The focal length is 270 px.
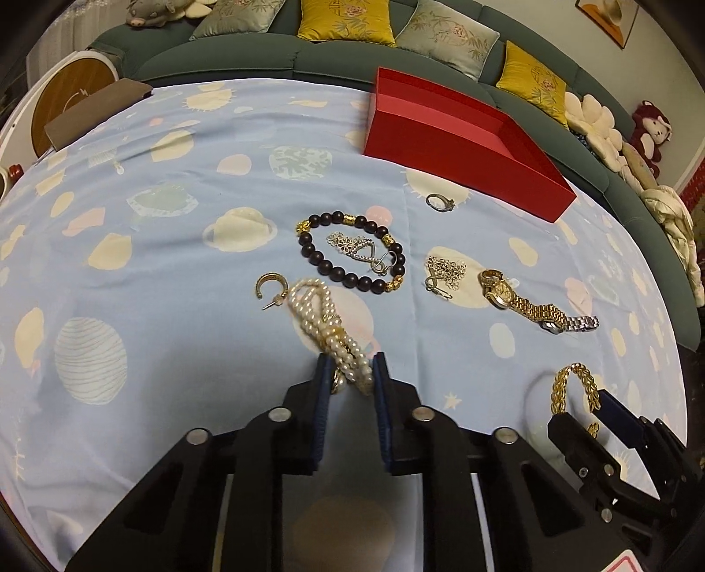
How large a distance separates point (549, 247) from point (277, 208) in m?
0.253

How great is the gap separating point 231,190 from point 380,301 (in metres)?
0.130

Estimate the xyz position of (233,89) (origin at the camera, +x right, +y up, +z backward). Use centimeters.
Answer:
(-17.2, 29.3, -27.6)

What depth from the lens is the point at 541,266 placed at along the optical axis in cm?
20.1

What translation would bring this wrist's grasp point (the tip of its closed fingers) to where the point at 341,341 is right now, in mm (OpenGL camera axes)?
(-6, 13, 2)

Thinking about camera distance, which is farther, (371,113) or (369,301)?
(371,113)

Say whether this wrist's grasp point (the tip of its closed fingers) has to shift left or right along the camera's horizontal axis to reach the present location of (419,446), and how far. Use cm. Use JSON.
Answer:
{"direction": "right", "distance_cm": 1.9}

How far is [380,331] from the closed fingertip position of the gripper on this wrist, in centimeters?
2.3

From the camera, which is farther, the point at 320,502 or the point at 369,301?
the point at 369,301

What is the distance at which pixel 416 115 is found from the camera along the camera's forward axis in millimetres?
318

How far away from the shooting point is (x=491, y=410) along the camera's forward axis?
128 millimetres

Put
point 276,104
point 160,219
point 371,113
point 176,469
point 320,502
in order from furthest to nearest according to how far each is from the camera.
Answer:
point 276,104 > point 371,113 > point 160,219 > point 320,502 > point 176,469

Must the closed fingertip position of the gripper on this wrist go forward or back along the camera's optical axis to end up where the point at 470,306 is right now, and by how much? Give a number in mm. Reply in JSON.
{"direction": "forward", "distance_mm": 31}

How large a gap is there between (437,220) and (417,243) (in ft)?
0.117

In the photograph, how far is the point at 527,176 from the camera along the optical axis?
0.210m

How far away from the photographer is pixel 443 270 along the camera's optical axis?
0.170 meters

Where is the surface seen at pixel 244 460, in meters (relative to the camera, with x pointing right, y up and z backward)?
(-0.029, -0.043, -0.057)

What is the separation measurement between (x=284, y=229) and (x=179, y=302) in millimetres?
77

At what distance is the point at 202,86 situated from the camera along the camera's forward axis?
28.0cm

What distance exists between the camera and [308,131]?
23.0 cm

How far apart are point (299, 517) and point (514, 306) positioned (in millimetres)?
182

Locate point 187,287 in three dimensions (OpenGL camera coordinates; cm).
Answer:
(-9.0, 0.4, -12.7)

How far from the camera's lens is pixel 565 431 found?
93 mm

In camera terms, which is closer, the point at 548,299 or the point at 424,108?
the point at 548,299

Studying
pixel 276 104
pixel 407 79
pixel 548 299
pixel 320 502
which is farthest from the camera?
pixel 407 79

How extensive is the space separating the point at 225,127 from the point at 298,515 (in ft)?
1.017

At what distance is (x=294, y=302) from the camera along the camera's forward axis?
0.451 ft
